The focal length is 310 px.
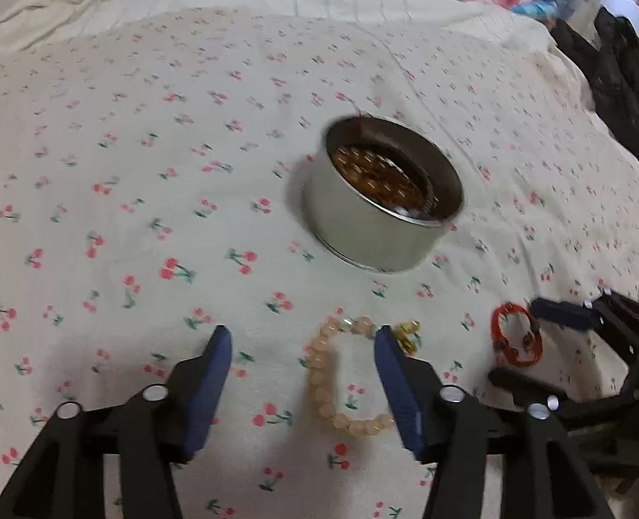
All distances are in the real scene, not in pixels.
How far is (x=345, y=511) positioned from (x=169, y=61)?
0.384 metres

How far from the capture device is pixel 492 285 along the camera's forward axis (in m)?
0.197

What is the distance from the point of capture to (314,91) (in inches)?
10.42

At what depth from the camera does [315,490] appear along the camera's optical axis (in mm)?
120

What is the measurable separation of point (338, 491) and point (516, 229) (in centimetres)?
23.0

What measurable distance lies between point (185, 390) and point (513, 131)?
40.2cm

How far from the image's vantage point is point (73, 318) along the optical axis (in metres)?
0.130

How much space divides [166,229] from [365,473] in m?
0.168

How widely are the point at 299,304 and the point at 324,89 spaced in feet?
0.708

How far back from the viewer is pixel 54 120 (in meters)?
0.172

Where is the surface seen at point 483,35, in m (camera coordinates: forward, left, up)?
(0.477, -0.362, 0.474)

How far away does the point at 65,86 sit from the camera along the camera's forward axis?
0.206 metres

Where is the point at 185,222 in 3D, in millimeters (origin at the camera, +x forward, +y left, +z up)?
(167, 76, 21)

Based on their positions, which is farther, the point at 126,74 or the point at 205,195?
the point at 126,74

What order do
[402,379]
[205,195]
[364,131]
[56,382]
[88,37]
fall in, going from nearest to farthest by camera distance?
[402,379]
[56,382]
[205,195]
[364,131]
[88,37]

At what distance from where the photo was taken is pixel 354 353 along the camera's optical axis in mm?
154

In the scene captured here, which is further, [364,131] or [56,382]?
[364,131]

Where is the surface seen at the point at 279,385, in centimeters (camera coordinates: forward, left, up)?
(14.1, 1.8, -6.0)

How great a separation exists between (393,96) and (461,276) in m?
0.199

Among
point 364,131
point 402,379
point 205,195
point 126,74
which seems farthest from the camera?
point 126,74

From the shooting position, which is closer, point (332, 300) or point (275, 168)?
point (332, 300)

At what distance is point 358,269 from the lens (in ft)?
0.594

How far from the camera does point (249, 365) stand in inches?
5.57
